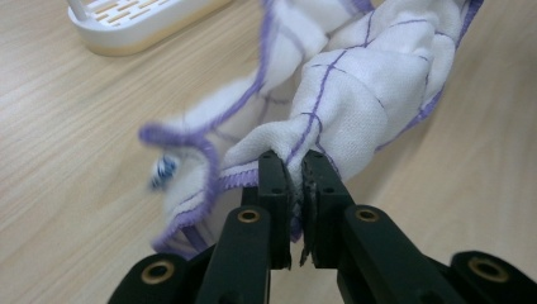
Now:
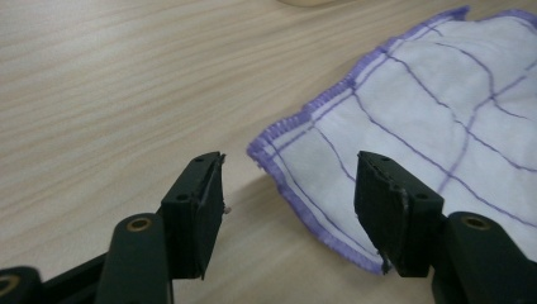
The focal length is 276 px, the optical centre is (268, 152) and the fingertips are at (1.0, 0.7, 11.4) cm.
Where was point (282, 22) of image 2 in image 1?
[113, 76]
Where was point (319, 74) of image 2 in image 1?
[152, 113]
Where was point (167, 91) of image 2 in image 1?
out of view
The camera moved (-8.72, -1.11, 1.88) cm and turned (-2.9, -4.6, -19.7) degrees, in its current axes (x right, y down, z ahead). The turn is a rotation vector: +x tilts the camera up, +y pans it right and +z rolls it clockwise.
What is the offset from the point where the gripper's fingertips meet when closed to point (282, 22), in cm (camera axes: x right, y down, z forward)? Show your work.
Match in image 1: (113, 76)
Lens distortion: small
Corrected for the turn = (113, 76) rotated by (2.9, 4.6, 19.7) degrees = (174, 20)
Parallax in x = 174 - 282 = -108 px
Pixels from centre = 174 - 268 = -94 px
Depth = (focal length * move right - pixels from centre * move ahead) / parallax = (276 * (-8.72) - (-94) * 1.88) / (-108) = (-2406.72 - (-176.72)) / (-108) = -2230 / (-108) = 20.6 cm
Right of the camera = (x - centre x) * depth / focal length = (282 - 268) * 20.6 / 276 = 1.0 cm
Down from the camera = (y - centre y) * depth / focal length = (22 - 152) * 20.6 / 276 = -9.7 cm
From the fingertips = (right, down, depth) - fingertips = (1.0, -9.7, 20.6) - (1.0, 0.7, 11.4) = (0.0, -10.4, 9.2) cm
If I closed now, would that point be between the fingertips? no
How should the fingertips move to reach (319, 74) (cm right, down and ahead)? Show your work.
Match in image 1: (152, 113)
Lens distortion: small
Corrected for the turn = (152, 113) rotated by (2.9, 4.6, 19.7) degrees = (197, 68)
Parallax in x = 197 - 319 = -122 px
Pixels from centre = 197 - 268 = -71 px
Depth = (focal length * move right - pixels from centre * move ahead) / parallax = (276 * (-8.72) - (-71) * 1.88) / (-122) = (-2406.72 - (-133.48)) / (-122) = -2273.24 / (-122) = 18.6 cm
Right of the camera = (x - centre x) * depth / focal length = (319 - 268) * 18.6 / 276 = 3.4 cm
Down from the camera = (y - centre y) * depth / focal length = (74 - 152) * 18.6 / 276 = -5.3 cm
From the fingertips = (right, down, depth) - fingertips = (3.4, -5.3, 18.6) - (1.0, 0.7, 11.4) = (2.4, -6.0, 7.2) cm
If I closed now, would that point be between the fingertips? no
